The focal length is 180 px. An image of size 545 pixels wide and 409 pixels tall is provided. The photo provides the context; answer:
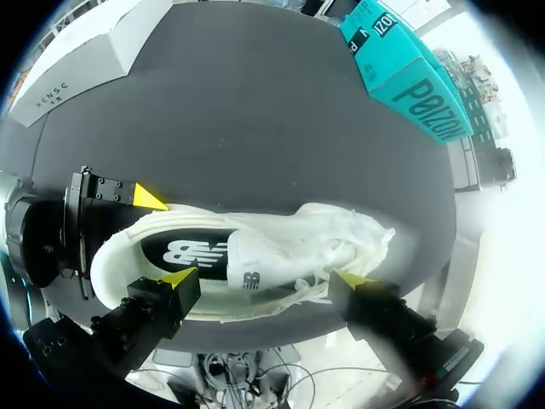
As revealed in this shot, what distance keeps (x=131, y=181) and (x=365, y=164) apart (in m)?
0.327

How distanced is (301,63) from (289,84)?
6.9 cm

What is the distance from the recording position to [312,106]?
230mm

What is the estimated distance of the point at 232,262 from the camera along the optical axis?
10.7cm

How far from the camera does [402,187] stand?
10.78 inches

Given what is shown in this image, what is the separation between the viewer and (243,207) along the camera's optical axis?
19.9 cm

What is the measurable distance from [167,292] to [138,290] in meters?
0.014

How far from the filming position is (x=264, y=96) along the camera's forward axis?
21.2cm

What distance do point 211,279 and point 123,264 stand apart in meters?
0.084

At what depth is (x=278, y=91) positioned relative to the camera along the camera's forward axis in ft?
0.712

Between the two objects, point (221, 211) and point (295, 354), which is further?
point (295, 354)

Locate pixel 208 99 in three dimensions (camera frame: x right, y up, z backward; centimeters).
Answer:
(-7.5, 13.8, -19.3)

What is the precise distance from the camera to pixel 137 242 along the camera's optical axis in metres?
0.112

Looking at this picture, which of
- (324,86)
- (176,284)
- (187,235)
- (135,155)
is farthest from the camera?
(324,86)

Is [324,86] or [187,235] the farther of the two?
[324,86]

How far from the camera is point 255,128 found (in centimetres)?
20.7

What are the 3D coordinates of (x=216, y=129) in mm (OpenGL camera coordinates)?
(-59, 91, -195)
